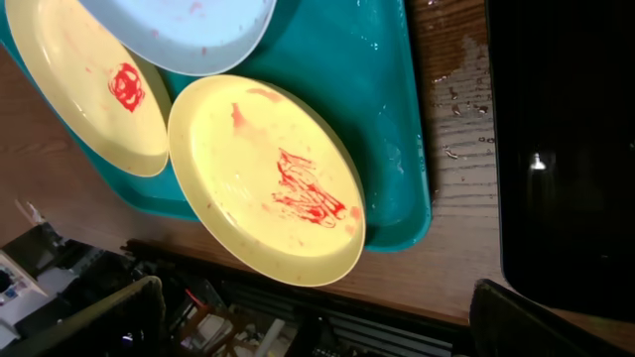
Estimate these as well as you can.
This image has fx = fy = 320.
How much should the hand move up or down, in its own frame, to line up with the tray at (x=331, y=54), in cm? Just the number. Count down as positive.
-5.9

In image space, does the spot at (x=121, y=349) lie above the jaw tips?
no

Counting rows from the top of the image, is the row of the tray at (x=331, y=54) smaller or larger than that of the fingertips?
smaller

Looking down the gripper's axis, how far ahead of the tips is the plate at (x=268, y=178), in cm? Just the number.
16.8

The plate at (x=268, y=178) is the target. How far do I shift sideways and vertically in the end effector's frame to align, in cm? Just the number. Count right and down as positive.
(-3.9, 3.9)

